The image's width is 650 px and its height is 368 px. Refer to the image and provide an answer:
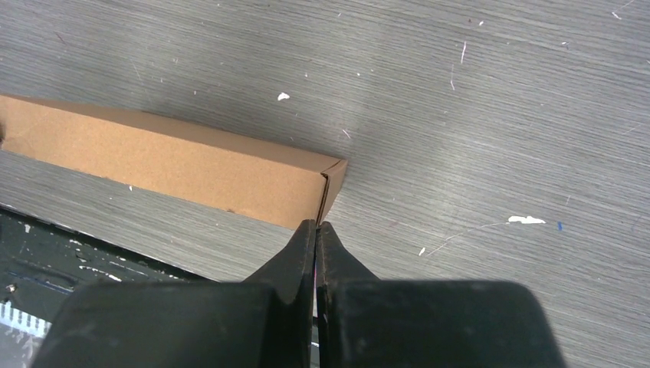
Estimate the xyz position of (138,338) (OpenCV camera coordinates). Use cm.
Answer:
(-1.7, 1.4, 3.0)

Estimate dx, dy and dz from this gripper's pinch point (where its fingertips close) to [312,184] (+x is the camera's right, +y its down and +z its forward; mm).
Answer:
(-1, -20, 15)

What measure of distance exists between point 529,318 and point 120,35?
0.373 metres

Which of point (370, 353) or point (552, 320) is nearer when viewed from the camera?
point (370, 353)

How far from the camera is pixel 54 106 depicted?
184 millimetres

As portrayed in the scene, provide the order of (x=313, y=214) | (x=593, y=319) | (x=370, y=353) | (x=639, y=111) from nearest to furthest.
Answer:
(x=370, y=353) < (x=313, y=214) < (x=639, y=111) < (x=593, y=319)

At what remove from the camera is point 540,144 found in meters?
0.269

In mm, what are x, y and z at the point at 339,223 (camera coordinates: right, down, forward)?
(17, 32, 303)

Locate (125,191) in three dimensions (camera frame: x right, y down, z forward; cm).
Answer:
(-19.5, 0.3, 32.9)

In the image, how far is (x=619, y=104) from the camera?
0.842 feet

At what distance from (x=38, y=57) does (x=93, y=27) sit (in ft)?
0.218

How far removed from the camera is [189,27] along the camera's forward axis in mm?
293

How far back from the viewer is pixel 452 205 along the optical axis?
0.941 ft

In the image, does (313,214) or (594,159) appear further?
(594,159)

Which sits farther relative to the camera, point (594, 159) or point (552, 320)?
point (552, 320)

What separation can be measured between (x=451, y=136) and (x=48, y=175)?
1.299ft

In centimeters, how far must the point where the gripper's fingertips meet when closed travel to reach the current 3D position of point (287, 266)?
5.8

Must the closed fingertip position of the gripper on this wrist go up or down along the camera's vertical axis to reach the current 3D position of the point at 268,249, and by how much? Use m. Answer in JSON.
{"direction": "down", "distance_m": 0.041}

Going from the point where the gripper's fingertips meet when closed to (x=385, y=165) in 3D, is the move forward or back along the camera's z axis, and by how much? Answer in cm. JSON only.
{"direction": "forward", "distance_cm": 14.0}

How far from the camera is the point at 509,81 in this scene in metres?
0.265

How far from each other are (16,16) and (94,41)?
83mm

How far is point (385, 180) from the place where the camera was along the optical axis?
0.291m

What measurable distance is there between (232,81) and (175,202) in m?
0.129

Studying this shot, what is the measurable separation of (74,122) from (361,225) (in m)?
0.221

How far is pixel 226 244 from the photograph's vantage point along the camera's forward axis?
1.059ft

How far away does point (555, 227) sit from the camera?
27.8cm

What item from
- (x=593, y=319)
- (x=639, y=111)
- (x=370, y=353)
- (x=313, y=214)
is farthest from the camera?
(x=593, y=319)
